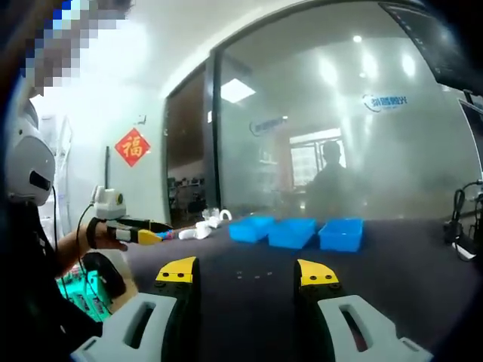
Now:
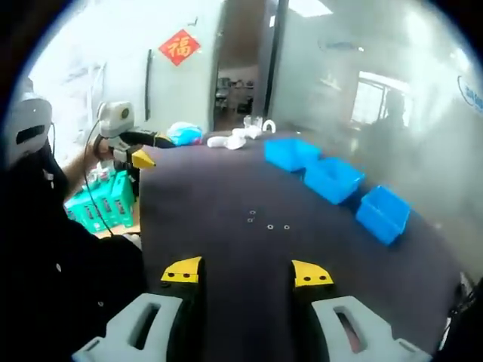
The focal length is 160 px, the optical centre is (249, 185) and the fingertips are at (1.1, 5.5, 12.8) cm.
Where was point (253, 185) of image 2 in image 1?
[231, 257]
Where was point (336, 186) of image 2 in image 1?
[297, 235]
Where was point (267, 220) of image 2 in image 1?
[253, 273]
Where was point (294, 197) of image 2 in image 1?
[267, 255]
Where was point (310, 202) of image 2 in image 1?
[280, 254]
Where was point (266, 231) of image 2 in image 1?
[255, 280]
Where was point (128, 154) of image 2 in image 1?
[133, 232]
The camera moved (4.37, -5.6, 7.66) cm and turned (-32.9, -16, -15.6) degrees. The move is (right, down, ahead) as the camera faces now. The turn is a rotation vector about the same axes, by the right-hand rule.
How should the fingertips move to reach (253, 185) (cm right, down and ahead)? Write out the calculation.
Match in image 1: (231, 257)
Lens distortion: too large to triangulate
Depth ≈ 36.2 cm
Right of the camera = (x - centre x) × depth / focal length = (253 - 249) × 36.2 / 160 = 0.9 cm
Down from the camera = (y - centre y) × depth / focal length = (185 - 185) × 36.2 / 160 = 0.0 cm
From the fingertips = (right, down, depth) - fingertips = (0.9, 0.0, 36.2) - (1.1, 5.5, 12.8) = (-0.2, -5.5, 23.4) cm
If I closed now, would that point be between the fingertips? no
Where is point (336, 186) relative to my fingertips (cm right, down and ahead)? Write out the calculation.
Match in image 1: (297, 235)
Lens distortion: too large to triangulate
Depth ≈ 31.4 cm
Right of the camera ≈ 19.0 cm
Down from the camera ≈ 0.3 cm
From the fingertips = (right, down, depth) - fingertips = (19.0, 0.3, 31.4) - (1.1, 5.5, 12.8) = (17.9, -5.2, 18.6) cm
If I closed now, would that point be between the fingertips? no
